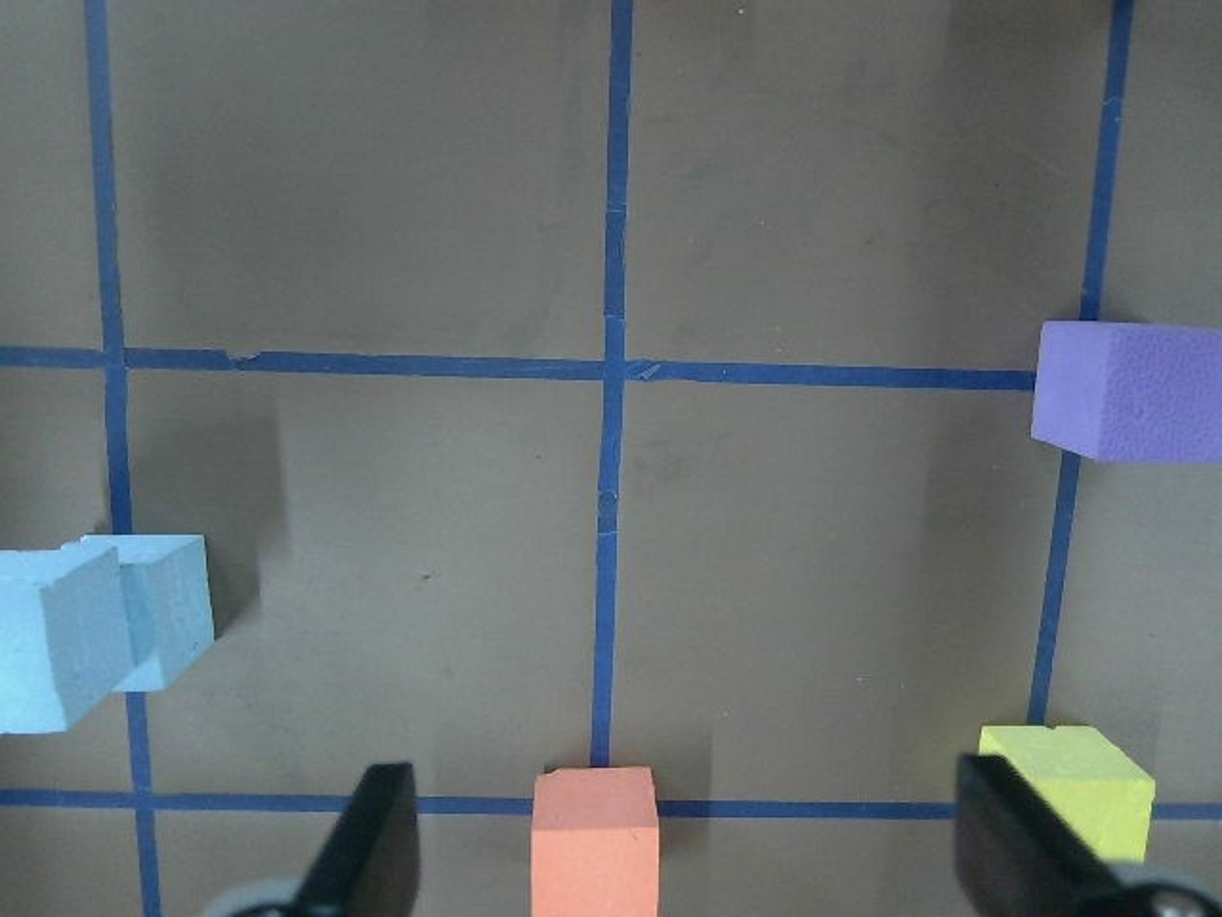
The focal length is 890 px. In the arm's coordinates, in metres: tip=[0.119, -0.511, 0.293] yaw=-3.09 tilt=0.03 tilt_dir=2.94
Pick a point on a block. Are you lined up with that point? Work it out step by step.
Block: pixel (596, 816)
Going straight down, the gripper lands at: (624, 503)
Gap right in the picture ≈ -0.018 m
Gap up in the picture ≈ -0.149 m
Picture right, in the arm's axes = (cos(yaw), sin(yaw)) = (cos(-3.09), sin(-3.09)) = (-0.999, -0.052)
Picture up, in the arm's axes = (-sin(yaw), cos(yaw)) = (0.052, -0.999)
Move = gap right × picture right + gap up × picture up = -0.018 × (-0.999, -0.052) + (-0.149) × (0.052, -0.999) = (0.010, 0.150) m
New position = tip + move = (0.119, -0.511) + (0.010, 0.150) = (0.129, -0.361) m
Length of the move = √(0.010² + 0.150²) = 0.150 m
Lined up (within 0.02 m)? 0.150 ≥ 0.02, so no
